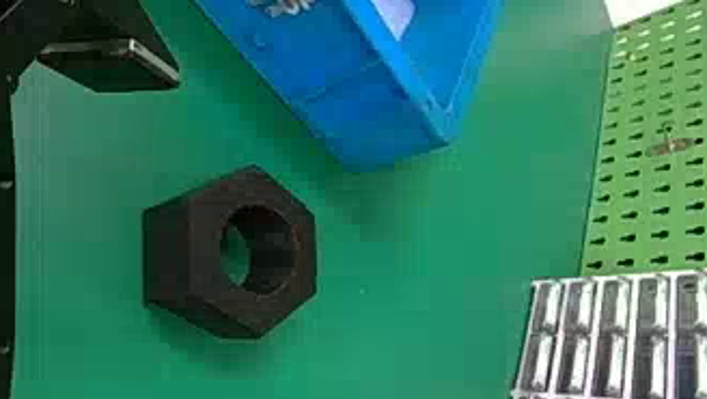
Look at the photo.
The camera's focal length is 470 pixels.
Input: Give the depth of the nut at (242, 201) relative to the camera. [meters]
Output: 0.251 meters.
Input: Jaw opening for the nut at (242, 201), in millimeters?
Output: 93 millimeters.
